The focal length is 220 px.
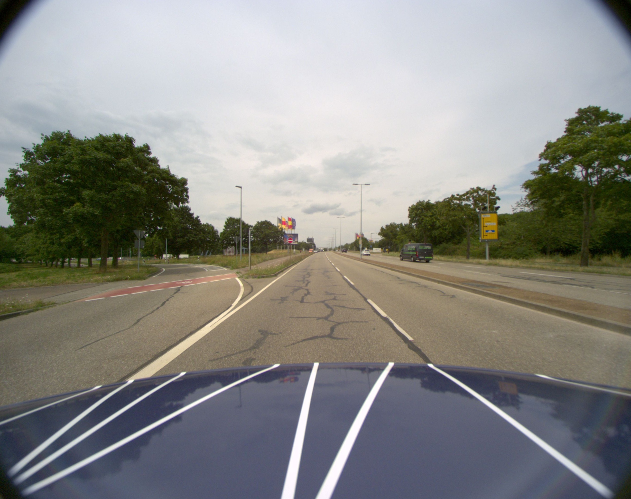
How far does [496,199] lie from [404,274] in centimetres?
2268

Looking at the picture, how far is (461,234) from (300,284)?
49.0 m

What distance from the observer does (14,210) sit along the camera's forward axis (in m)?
14.6

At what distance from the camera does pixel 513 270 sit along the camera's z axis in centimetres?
1893

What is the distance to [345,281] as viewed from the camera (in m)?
12.3

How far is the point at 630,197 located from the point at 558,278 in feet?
25.3

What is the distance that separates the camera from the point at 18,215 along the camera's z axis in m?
14.7

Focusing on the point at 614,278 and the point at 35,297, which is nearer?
the point at 35,297

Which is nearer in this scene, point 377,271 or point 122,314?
point 122,314

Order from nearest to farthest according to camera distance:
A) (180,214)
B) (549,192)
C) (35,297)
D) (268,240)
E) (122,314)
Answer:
(122,314)
(35,297)
(549,192)
(180,214)
(268,240)

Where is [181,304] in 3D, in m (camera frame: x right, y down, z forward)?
(-4.57, 1.77, 7.52)

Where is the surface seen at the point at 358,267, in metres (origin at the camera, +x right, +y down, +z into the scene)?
(3.88, 1.47, 20.46)

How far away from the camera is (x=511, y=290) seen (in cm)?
883

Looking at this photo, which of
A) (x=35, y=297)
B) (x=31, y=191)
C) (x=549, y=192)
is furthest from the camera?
(x=549, y=192)

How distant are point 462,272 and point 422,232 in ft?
93.4

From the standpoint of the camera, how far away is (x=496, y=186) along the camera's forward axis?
2523 centimetres

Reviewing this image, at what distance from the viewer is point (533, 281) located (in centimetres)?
1177

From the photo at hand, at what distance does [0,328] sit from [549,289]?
60.3 ft

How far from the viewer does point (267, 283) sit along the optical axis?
11.2 meters

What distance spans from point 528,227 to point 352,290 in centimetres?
3139

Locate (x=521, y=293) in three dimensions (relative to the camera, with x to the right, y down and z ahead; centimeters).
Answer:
(751, 154, 813)

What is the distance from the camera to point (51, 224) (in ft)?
45.5

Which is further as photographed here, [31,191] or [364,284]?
[31,191]
